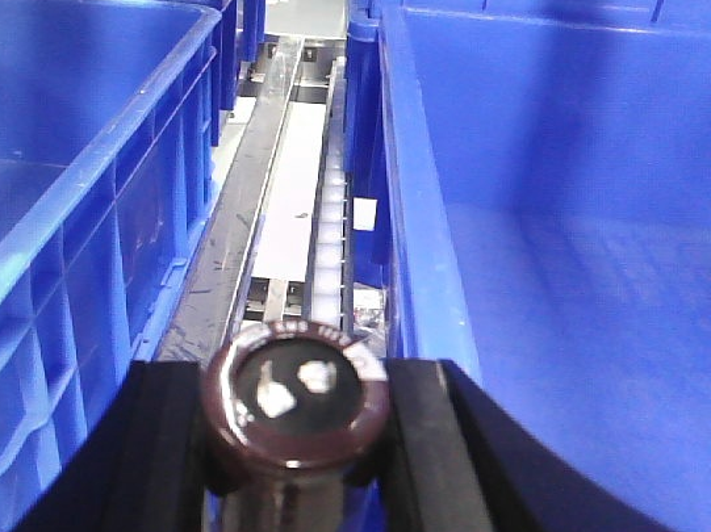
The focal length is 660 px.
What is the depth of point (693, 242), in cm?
52.8
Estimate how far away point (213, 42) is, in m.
0.511
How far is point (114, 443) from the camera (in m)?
0.087
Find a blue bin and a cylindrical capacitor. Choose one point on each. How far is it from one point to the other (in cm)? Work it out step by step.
Blue bin: at (41, 176), depth ~ 57.7 cm
Cylindrical capacitor: at (295, 393), depth ~ 9.5 cm
Difference across the image ~ 22.8 cm
Depth difference = 57.7 - 9.5 = 48.2 cm
Distance = sqrt(difference across the image**2 + depth difference**2) = sqrt(22.8**2 + 48.2**2) = 53.3 cm
